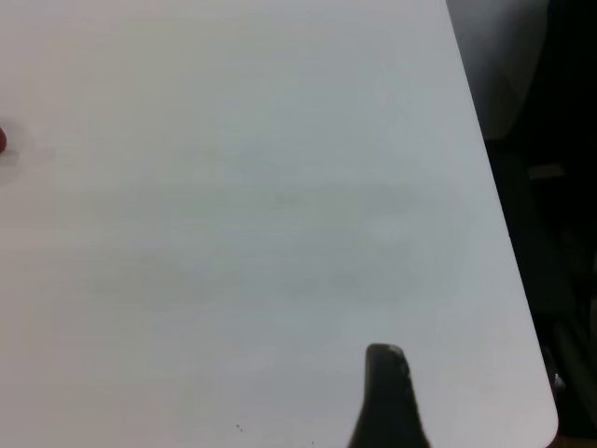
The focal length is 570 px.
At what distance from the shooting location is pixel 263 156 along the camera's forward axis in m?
0.573

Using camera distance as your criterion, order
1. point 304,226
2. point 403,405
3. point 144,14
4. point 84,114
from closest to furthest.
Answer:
point 403,405 → point 304,226 → point 84,114 → point 144,14

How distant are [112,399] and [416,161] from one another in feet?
1.173

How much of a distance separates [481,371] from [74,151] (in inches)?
17.02

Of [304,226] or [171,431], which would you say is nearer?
[171,431]

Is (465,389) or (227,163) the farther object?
(227,163)

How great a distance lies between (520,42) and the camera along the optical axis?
2.812 ft

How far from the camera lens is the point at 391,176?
22.26 inches

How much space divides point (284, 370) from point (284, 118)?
0.878ft

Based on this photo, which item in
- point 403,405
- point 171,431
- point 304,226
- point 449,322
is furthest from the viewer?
point 304,226

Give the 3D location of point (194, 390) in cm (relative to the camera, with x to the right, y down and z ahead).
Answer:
(-7.9, 12.9, 45.6)

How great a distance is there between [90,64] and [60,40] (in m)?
0.054

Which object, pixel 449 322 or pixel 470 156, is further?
pixel 470 156

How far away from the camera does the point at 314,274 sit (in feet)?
1.672

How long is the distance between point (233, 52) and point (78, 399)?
0.398 m

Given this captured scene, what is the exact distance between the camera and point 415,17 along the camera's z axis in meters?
0.680

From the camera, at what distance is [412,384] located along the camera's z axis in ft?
1.525

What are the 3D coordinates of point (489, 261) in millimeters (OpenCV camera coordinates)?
(179, 30, 522)

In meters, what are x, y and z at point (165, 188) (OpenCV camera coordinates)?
(-0.124, -0.040, 0.551)

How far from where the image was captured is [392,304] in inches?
19.62

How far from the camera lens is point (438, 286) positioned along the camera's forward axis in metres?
0.508

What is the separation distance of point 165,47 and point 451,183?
34.9cm

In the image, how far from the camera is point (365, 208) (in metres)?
0.546
